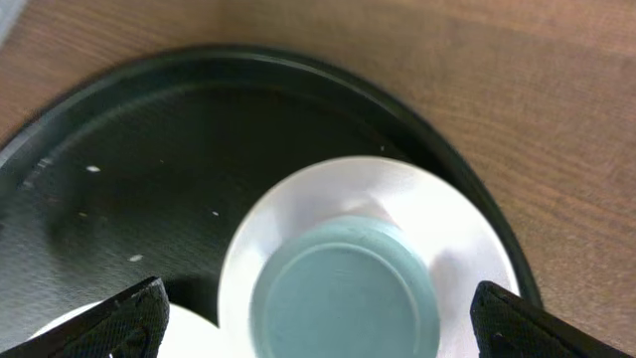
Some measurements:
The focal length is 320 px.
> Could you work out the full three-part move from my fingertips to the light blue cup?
Left by 0.3 cm, down by 3.9 cm, forward by 3.2 cm.
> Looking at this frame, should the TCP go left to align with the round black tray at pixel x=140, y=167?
Yes.
